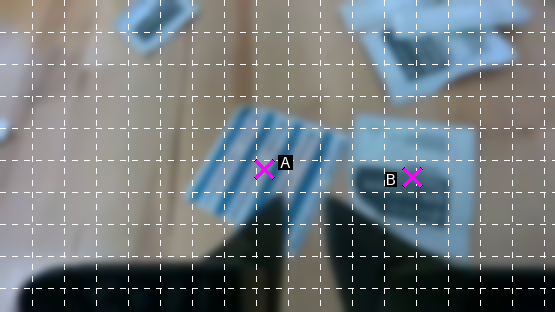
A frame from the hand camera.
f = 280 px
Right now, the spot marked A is 3.4 cm from the gripper tips.
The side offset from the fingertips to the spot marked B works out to 4.5 cm right.
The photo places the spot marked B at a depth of 11.8 cm.
